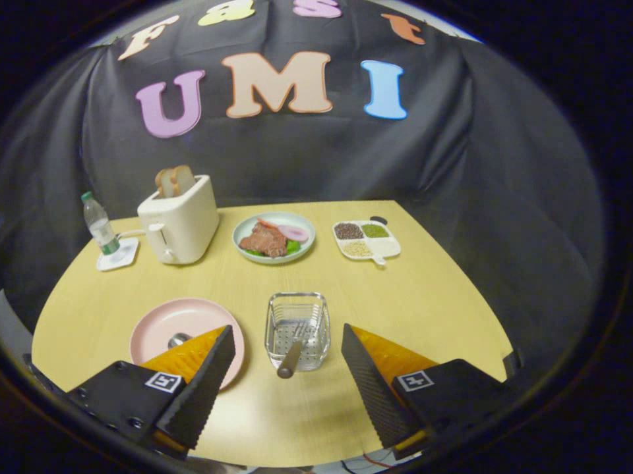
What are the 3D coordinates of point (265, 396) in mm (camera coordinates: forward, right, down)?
(211, -62, 253)

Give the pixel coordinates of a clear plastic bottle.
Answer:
[99,226]

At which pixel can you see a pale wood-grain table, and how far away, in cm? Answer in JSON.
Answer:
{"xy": [434, 303], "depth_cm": 37.7}

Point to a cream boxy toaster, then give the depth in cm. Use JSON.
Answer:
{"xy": [180, 221], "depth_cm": 36.8}

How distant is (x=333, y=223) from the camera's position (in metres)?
0.62

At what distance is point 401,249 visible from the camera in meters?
0.53

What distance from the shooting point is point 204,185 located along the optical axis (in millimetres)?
464

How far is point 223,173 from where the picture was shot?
69.7 cm

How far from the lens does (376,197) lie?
819mm

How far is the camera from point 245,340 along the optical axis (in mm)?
293

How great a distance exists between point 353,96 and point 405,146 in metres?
0.28

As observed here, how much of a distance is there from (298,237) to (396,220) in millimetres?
343

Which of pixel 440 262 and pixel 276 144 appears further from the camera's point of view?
pixel 276 144

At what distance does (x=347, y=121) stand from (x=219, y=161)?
476 mm

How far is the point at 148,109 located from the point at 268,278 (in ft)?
2.69

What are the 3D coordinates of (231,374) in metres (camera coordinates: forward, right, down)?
(0.228, -0.115, 0.224)

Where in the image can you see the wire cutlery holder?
(297, 328)

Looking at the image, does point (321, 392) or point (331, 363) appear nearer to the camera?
point (321, 392)

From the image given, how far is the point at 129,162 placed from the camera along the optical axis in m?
0.56

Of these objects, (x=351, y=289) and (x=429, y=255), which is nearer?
(x=351, y=289)

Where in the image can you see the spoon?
(178,340)

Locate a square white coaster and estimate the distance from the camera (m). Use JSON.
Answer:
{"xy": [117, 256], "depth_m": 0.406}

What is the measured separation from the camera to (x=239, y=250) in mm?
453
